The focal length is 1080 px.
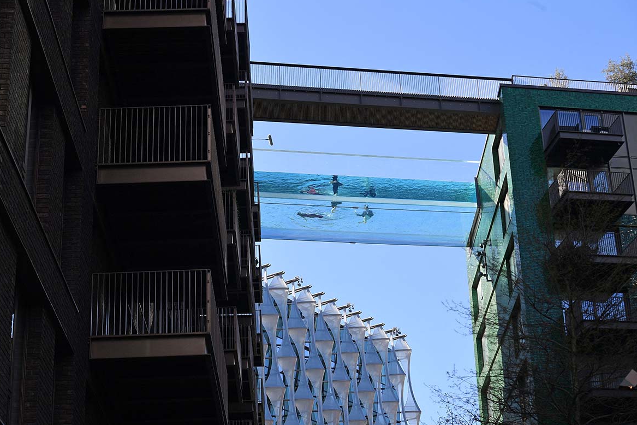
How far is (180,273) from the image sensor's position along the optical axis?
2125 cm

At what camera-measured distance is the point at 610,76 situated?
55.6 m

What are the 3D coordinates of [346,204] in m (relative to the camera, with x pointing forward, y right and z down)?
(47.15, 1.21, -0.37)

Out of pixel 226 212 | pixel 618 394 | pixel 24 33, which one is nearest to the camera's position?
pixel 24 33

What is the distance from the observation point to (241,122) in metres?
34.7

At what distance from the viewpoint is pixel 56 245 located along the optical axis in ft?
49.0

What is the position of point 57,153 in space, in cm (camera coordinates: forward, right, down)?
(1470, -354, -80)

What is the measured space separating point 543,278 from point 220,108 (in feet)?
66.3

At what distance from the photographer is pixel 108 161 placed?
58.8 feet

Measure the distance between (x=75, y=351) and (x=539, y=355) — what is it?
81.3 ft

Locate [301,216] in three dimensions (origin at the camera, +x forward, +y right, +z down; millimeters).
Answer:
(47157, -761, 155)

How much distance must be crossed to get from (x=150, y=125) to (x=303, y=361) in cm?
5438

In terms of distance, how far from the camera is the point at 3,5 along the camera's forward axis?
12.1m

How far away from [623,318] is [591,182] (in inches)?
217

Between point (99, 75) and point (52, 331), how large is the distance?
6.04 m

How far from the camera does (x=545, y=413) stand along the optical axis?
116 feet

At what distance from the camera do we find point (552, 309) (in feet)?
125

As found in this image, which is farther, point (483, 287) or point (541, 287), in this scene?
point (483, 287)

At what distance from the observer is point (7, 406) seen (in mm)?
12300

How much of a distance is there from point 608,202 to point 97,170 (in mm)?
25791

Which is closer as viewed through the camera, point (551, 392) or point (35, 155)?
point (35, 155)

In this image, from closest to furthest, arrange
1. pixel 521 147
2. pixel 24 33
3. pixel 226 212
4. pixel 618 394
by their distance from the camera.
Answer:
pixel 24 33 → pixel 226 212 → pixel 618 394 → pixel 521 147

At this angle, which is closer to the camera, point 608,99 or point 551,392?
point 551,392
